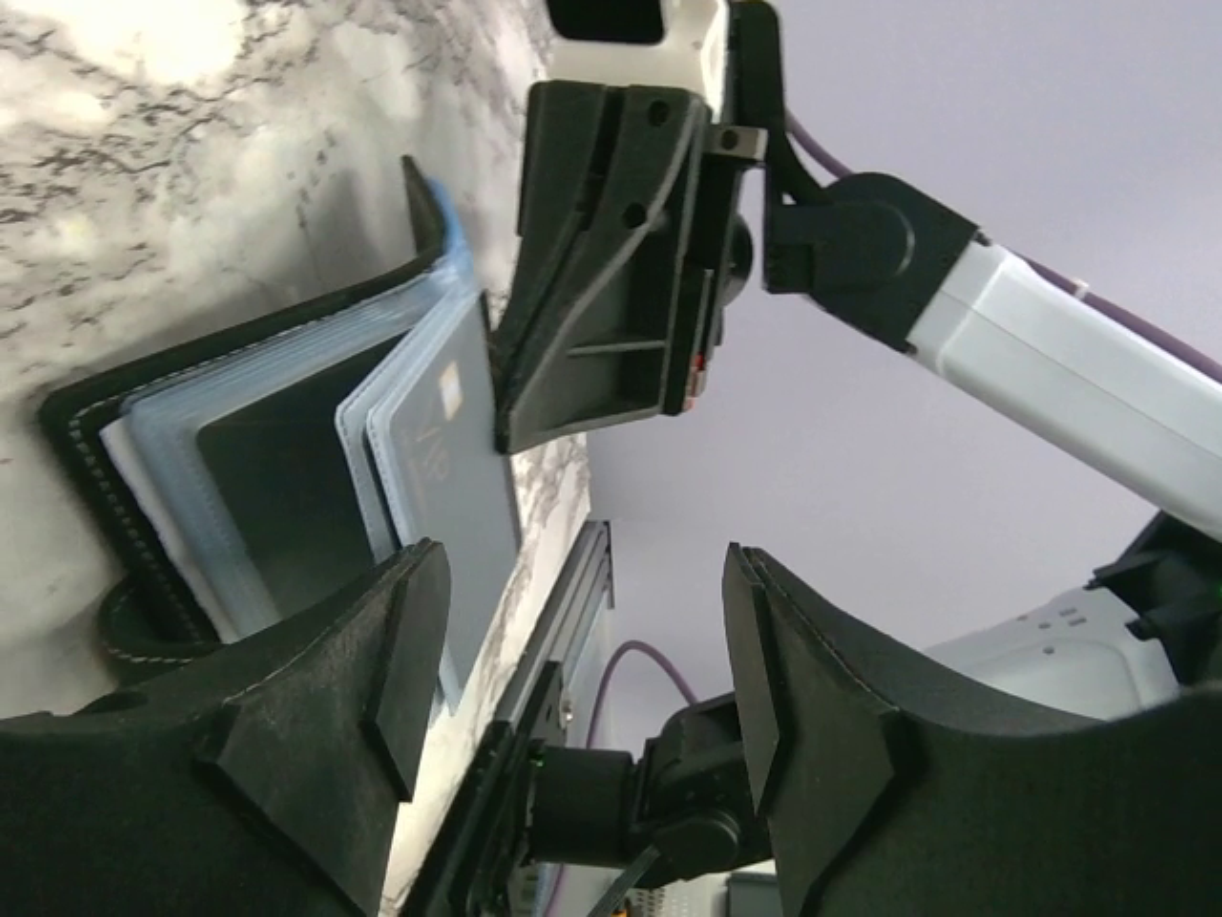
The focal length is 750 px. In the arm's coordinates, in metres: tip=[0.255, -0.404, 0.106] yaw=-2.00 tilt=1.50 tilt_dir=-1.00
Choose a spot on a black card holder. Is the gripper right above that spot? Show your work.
Black card holder: at (73, 415)
Where the gripper would land: (329, 562)
Gap right in the image ~ -0.037 m
Gap up in the image ~ 0.025 m
Image right, in the arm's axes = (cos(yaw), sin(yaw)) = (cos(-2.00), sin(-2.00)) = (-0.416, -0.909)
Image up, in the arm's axes = (-sin(yaw), cos(yaw)) = (0.909, -0.416)
Move = gap right * image right + gap up * image up = -0.037 * (-0.416, -0.909) + 0.025 * (0.909, -0.416) = (0.038, 0.023) m
Goal = tip + move = (0.255, -0.404) + (0.038, 0.023) = (0.293, -0.381) m
Length of the move = sqrt(0.038**2 + 0.023**2) = 0.044 m
Lined up (within 0.02 m)? 0.044 >= 0.02, so no
